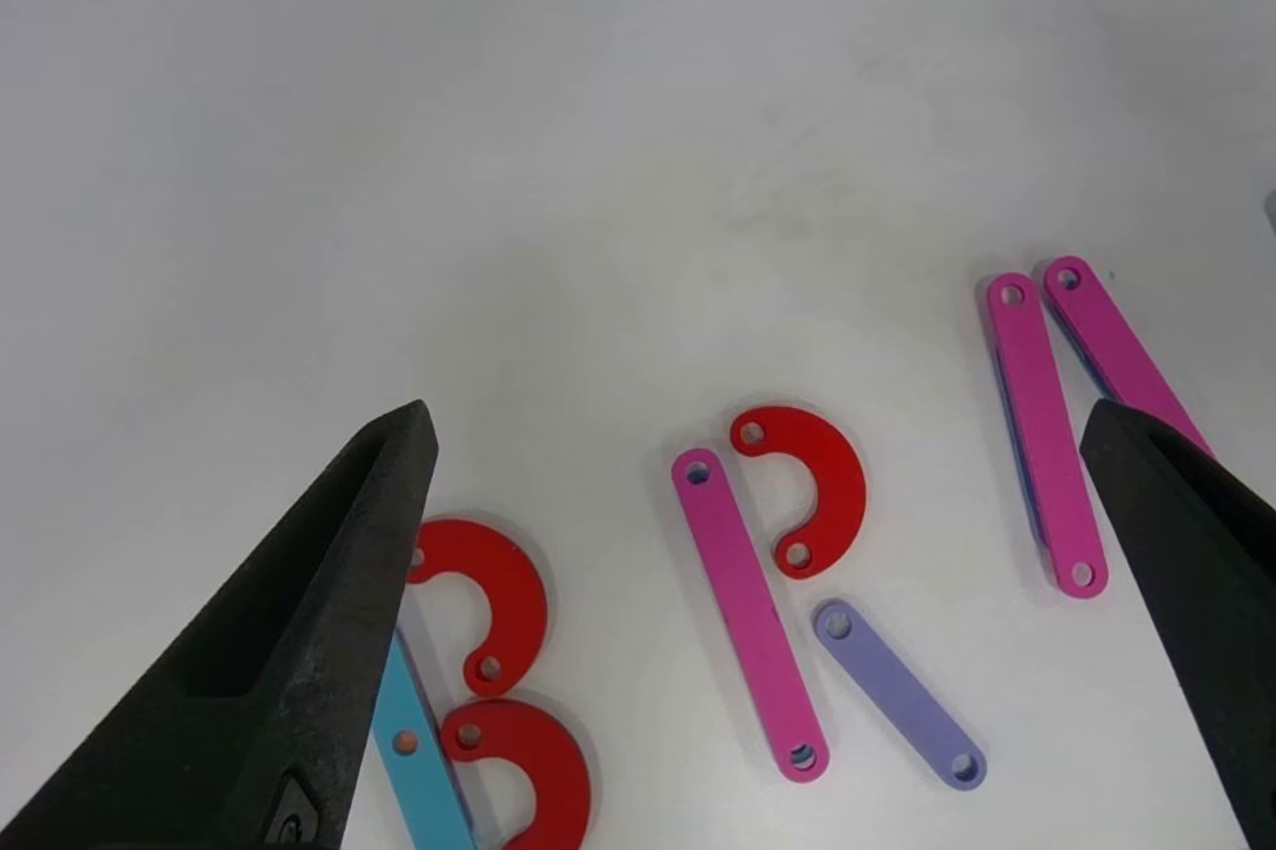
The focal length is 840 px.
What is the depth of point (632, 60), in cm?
35.4
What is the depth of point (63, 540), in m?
0.321
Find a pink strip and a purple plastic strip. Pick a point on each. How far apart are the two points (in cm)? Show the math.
Pink strip: at (797, 745), depth ≈ 31.1 cm
Purple plastic strip: at (924, 725), depth ≈ 31.9 cm
Gap across the image ≈ 5.0 cm
Depth gap = 31.9 - 31.1 = 0.8 cm
Straight-line distance = √(gap across the image² + depth gap²) = √(5.0² + 0.8²) = 5.1 cm
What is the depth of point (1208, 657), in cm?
9.5
